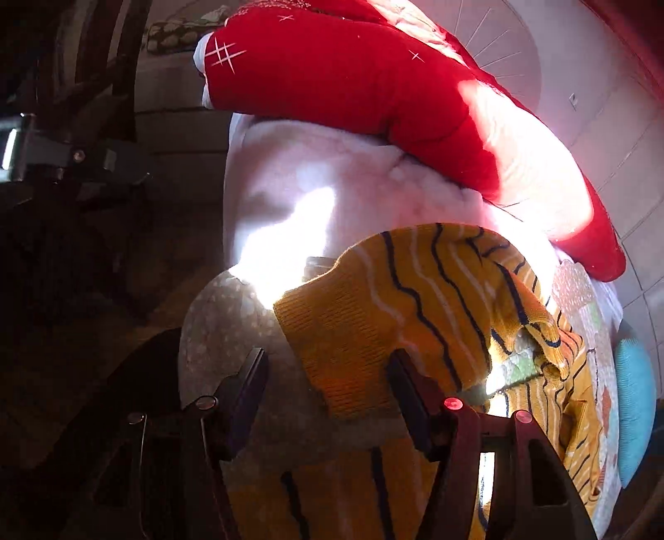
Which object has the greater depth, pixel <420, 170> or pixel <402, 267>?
Farther: pixel <420, 170>

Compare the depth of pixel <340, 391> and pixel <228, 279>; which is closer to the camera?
The nearer one is pixel <340, 391>.

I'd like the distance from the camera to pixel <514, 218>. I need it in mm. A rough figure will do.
Estimated at 308 millimeters.

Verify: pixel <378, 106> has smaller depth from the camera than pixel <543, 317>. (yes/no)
no

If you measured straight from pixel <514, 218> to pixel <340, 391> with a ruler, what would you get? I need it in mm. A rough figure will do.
About 382 millimeters apart.

